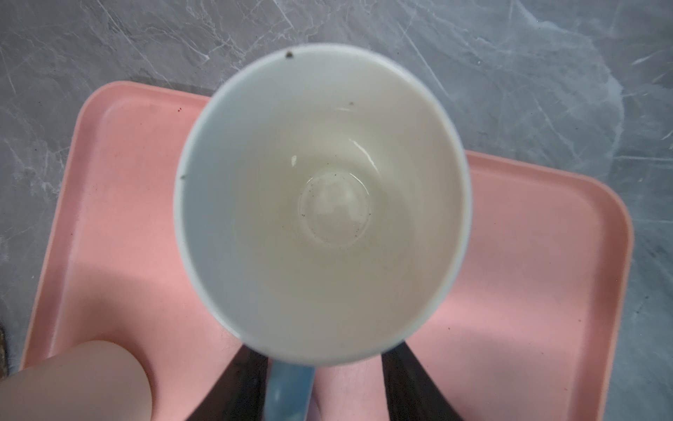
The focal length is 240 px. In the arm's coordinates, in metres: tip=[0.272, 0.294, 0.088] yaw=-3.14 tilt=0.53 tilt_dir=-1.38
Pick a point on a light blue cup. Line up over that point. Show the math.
Light blue cup: pixel (320, 204)
Where the gripper would land: (337, 286)
Error right in the picture ~ -0.011 m
Error up in the picture ~ 0.054 m
Picture right, in the arm's axes = (cos(yaw), sin(yaw)) = (cos(-3.14), sin(-3.14)) = (-1.000, -0.002)
Picture up, in the arm's axes = (-sin(yaw), cos(yaw)) = (0.002, -1.000)
Move = error right * picture right + error up * picture up = -0.011 * (-1.000, -0.002) + 0.054 * (0.002, -1.000) = (0.011, -0.054) m
Target = tip + move = (0.272, 0.294) + (0.011, -0.054) = (0.283, 0.240) m
Distance to move = sqrt(0.011**2 + (-0.054)**2) = 0.055 m
Lined up to begin with (within 0.02 m)? 0.055 >= 0.02, so no
